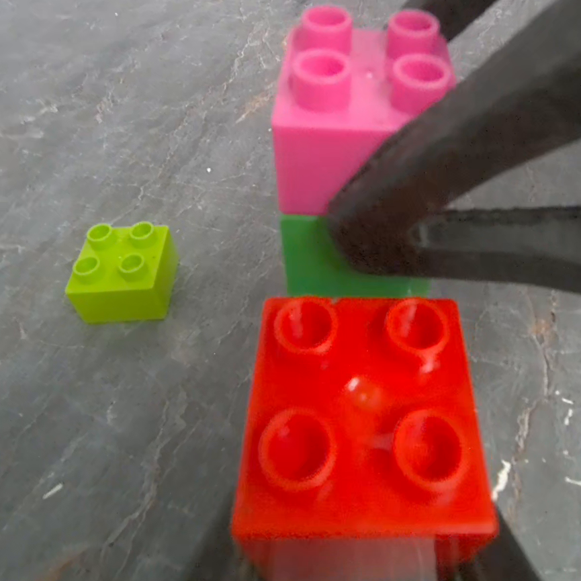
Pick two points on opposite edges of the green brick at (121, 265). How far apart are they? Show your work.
Actual size ≈ 3.6 cm
Opposite edges: (120, 228), (123, 321)
Apparent size = √((123 - 120)² + (321 - 228)²) = 93 px
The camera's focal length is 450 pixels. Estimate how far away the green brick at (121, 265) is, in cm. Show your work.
Distance from the camera = focal length · actual size / apparent size = 450 · 3.6 / 93 = 17.4 cm
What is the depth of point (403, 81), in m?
0.071
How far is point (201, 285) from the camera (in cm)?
19.4
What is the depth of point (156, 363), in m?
0.169
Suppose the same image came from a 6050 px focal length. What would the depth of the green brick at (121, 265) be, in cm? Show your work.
Distance from the camera = focal length · actual size / apparent size = 6050 · 3.6 / 93 = 234.2 cm
